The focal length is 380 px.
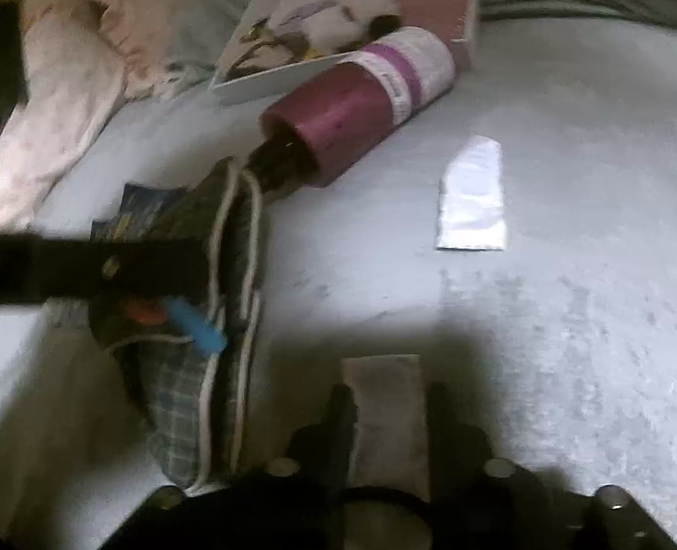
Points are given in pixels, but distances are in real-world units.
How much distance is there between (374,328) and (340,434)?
0.05m

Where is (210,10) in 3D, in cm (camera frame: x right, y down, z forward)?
(-19.3, -37.4, 42.5)

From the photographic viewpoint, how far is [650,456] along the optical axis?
2.87 inches

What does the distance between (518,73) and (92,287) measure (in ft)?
0.94

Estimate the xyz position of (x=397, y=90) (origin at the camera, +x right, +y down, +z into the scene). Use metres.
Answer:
(0.031, -0.107, 0.201)

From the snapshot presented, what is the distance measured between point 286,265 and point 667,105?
0.856 feet

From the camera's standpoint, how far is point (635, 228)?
0.12 meters

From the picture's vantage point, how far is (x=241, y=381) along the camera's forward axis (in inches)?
5.16

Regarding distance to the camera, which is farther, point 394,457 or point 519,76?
point 519,76

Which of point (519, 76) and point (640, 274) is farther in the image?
point (519, 76)

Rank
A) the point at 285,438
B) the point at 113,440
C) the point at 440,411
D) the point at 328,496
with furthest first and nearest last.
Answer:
the point at 113,440, the point at 285,438, the point at 440,411, the point at 328,496

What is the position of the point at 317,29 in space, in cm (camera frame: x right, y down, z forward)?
(-2.4, -20.2, 26.8)

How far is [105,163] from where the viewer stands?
0.44 m

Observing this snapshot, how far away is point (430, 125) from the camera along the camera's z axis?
213mm

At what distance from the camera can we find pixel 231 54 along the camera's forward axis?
342mm

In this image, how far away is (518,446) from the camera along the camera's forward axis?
0.305 ft

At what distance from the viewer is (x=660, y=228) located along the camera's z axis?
116 millimetres

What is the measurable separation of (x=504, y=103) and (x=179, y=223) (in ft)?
0.65

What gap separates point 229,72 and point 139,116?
301 millimetres

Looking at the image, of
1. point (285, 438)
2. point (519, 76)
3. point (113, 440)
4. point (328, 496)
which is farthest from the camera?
point (519, 76)

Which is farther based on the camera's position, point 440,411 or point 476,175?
point 476,175

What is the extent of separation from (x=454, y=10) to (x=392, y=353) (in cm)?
30.6

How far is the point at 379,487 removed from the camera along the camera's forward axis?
99 millimetres
